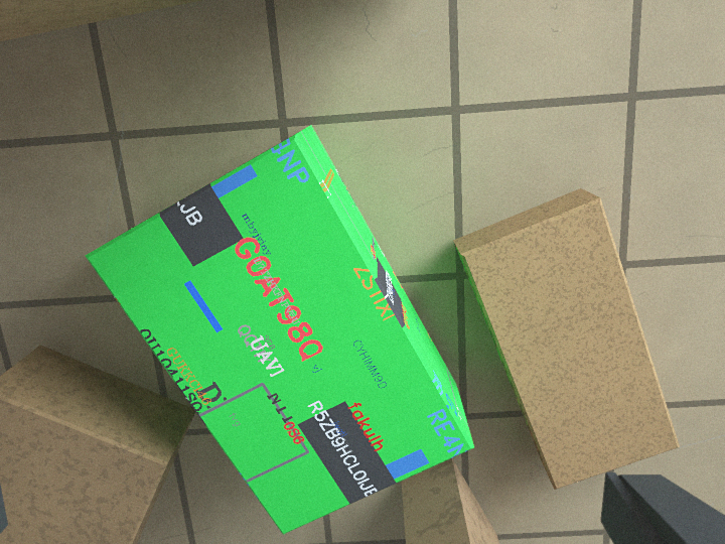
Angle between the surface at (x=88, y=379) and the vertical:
0 degrees
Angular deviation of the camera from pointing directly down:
17 degrees
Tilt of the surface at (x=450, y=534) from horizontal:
90 degrees
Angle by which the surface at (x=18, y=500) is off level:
0 degrees
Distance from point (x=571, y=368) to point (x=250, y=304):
92 millimeters
